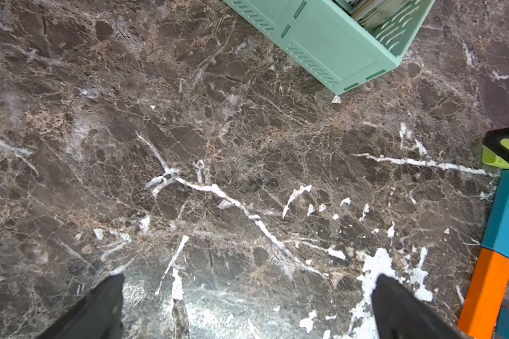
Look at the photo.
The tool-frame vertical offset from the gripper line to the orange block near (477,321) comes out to 7.7in down.
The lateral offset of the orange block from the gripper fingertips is 9.7in right.
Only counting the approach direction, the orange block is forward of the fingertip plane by 4.2in.
